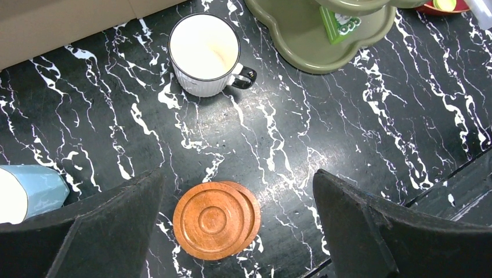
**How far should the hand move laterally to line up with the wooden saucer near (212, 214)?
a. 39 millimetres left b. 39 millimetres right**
a

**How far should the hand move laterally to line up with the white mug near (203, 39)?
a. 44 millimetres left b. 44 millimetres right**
a

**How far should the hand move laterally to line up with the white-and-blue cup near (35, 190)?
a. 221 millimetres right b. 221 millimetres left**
b

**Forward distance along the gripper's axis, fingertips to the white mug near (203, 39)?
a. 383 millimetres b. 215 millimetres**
b

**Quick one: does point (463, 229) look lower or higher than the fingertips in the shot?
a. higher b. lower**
b

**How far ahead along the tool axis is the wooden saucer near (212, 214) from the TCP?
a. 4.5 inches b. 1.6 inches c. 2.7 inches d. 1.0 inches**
c

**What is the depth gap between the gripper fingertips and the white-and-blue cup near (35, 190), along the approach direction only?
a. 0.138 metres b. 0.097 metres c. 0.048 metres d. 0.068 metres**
c

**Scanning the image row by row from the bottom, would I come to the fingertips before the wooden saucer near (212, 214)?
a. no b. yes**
a

